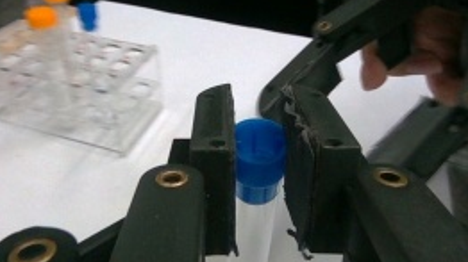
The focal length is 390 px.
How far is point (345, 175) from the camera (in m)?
0.07
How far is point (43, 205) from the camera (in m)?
0.30
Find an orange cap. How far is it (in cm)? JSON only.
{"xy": [38, 15], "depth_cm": 29.3}
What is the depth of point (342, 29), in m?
0.16
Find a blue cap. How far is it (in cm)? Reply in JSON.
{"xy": [259, 132], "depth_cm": 9.3}
